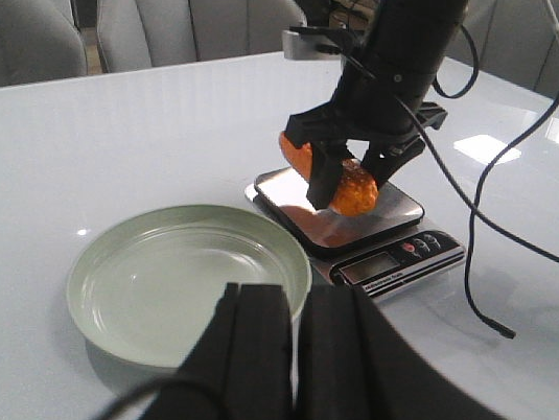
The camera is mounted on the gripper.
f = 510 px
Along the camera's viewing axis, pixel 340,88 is 401 millimeters out.
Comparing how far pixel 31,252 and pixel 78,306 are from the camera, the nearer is pixel 78,306.
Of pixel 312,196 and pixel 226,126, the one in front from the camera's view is pixel 312,196.
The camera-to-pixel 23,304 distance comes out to 436 millimeters.
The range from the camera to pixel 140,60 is 1134 millimeters.
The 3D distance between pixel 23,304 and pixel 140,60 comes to 813 millimeters.
